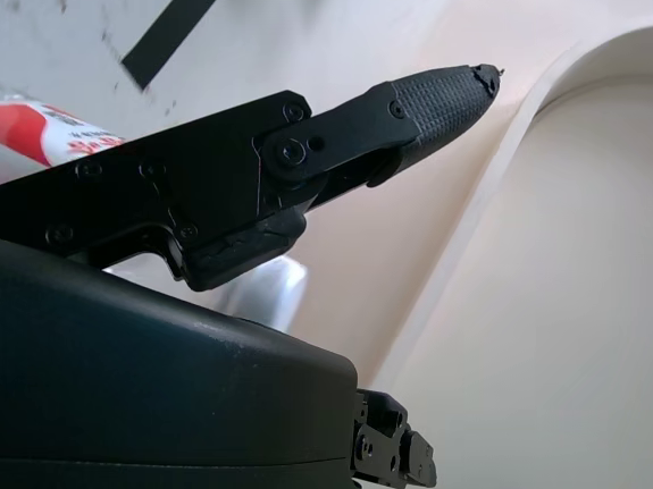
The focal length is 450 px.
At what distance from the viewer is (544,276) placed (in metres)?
0.938

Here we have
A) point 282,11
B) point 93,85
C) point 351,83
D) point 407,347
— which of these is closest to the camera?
point 93,85

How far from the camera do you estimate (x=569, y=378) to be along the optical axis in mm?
913

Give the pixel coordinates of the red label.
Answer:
(23,132)

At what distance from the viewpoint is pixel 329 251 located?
999mm

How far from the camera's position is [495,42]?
0.929 meters

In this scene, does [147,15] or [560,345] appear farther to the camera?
[560,345]

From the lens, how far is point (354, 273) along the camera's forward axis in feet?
3.299

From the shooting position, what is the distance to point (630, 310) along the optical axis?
0.913 metres

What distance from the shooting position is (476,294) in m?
0.943

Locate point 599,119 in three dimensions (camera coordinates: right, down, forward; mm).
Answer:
(588, -270, 956)

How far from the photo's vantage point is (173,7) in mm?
282

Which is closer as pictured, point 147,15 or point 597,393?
point 147,15

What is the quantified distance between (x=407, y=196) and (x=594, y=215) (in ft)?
1.299

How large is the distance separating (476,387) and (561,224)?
0.391 m

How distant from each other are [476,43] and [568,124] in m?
0.266

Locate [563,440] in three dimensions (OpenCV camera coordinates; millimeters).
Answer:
(486, 403, 903)

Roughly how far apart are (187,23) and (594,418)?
3.326 ft
